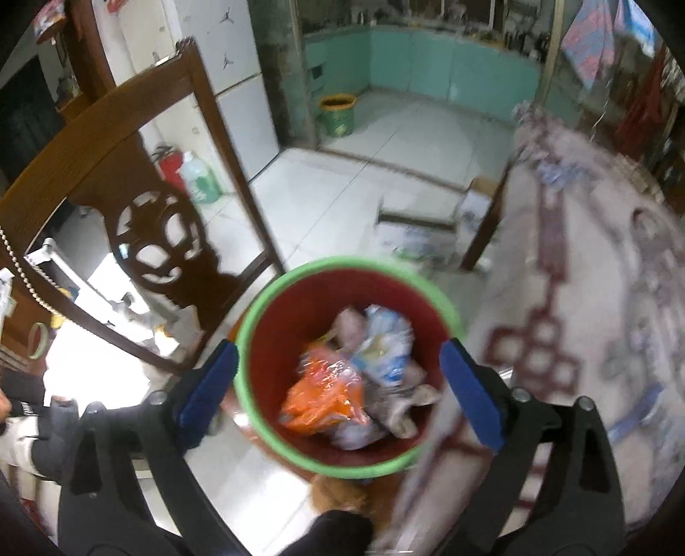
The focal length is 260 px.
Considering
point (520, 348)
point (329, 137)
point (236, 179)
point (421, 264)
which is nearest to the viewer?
point (520, 348)

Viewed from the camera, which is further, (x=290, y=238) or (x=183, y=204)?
(x=290, y=238)

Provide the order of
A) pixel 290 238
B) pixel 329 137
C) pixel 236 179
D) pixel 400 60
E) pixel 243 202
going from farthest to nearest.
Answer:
pixel 400 60 → pixel 329 137 → pixel 290 238 → pixel 243 202 → pixel 236 179

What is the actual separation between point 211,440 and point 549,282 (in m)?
1.083

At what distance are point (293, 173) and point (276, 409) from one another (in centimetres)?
146.9

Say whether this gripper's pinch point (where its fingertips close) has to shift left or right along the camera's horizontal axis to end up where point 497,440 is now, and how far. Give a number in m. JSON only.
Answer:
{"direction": "right", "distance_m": 0.048}

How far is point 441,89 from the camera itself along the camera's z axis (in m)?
1.978

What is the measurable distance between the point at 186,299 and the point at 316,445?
13.00 inches

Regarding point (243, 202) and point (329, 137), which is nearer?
point (243, 202)

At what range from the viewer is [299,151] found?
5.433 feet

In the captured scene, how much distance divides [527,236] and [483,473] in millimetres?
234

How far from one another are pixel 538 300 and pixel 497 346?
0.210 feet

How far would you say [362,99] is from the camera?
85.30 inches

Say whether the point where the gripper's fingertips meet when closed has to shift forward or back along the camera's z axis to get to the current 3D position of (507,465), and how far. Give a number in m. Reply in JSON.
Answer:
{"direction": "back", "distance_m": 0.090}

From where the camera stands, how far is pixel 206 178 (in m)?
1.309

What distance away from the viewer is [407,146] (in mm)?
1624

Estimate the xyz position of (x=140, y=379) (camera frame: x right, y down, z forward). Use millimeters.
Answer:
(-478, 265, 449)

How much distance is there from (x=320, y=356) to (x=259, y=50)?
5.603ft

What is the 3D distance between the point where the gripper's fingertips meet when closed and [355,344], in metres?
0.255

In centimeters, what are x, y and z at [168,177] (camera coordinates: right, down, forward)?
(-113.2, -59.8, 138.9)

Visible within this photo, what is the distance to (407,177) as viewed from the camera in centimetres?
143.1

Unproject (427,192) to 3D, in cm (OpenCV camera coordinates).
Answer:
(47.5, -42.0, 135.4)

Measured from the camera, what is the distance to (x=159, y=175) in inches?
11.96

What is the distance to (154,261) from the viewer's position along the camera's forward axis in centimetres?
36.0

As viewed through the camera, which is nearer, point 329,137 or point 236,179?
point 236,179

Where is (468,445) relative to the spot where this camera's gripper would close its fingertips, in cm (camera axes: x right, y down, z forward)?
(8.8, 8.7, 0.6)

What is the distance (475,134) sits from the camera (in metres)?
1.744
